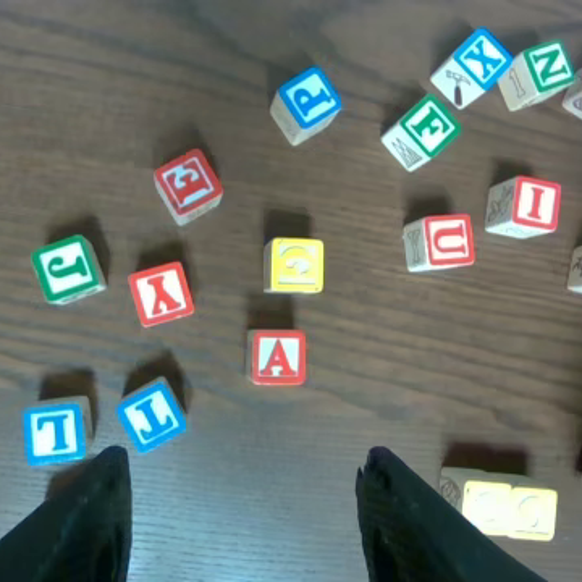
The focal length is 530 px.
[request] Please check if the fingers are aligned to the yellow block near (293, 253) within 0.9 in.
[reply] no
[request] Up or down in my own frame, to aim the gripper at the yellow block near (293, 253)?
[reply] down
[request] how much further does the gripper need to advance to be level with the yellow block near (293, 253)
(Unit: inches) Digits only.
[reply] 8.2
